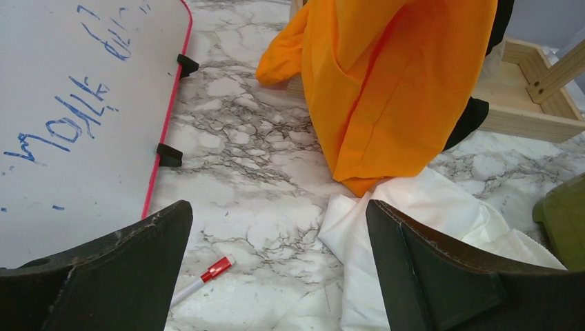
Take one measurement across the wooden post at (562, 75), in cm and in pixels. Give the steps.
True size: about 4.4 cm
Opposite edges: (554, 65), (568, 82)
Apparent size = sqrt((568 - 554)^2 + (82 - 65)^2) = 22 px
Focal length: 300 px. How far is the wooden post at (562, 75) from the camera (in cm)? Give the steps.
Distance = focal length * true size / apparent size = 300 * 4.4 / 22 = 60.0 cm
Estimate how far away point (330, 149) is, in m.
0.342
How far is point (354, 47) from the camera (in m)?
0.245
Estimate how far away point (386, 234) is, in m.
0.120
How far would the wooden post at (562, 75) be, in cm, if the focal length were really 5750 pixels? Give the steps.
Distance = focal length * true size / apparent size = 5750 * 4.4 / 22 = 1150.0 cm
